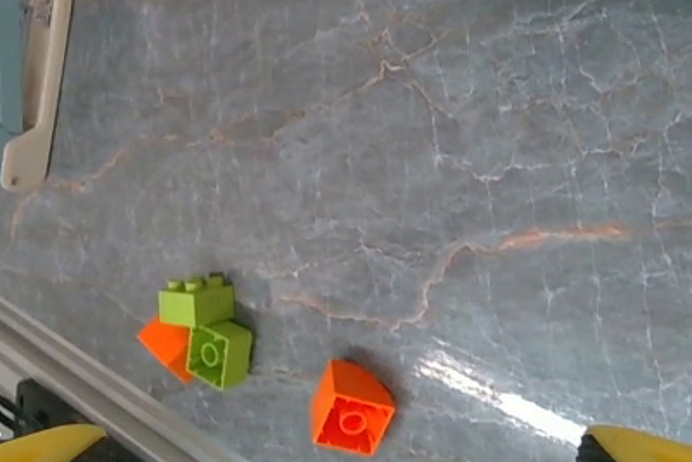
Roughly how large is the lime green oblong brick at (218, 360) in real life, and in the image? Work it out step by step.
Physical size ~ 3.7 cm
Edge pixels: (216, 386), (222, 322)
Size in the image = sqrt((222 - 216)**2 + (386 - 322)**2) = 64 px
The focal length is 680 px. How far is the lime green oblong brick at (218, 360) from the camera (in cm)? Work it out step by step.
Depth = focal length * physical size / size in the image = 680 * 3.7 / 64 = 39.3 cm
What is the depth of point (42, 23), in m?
0.487
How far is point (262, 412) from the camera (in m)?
0.395
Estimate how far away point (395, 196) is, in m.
0.329
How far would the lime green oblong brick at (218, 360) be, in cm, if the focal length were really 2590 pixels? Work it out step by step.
Depth = focal length * physical size / size in the image = 2590 * 3.7 / 64 = 149.7 cm
